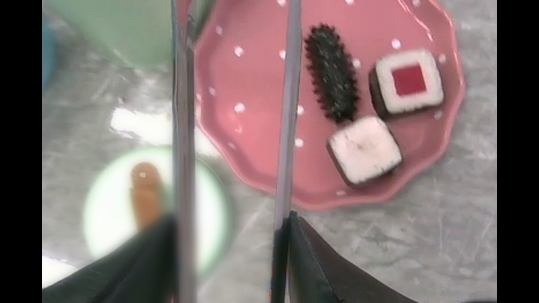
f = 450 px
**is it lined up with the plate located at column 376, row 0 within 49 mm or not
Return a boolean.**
false

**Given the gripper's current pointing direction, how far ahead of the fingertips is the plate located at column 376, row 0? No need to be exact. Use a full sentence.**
Ignoring sideways offset, the plate located at column 376, row 0 is ahead of the fingertips along the gripper's pointing direction by 240 mm.

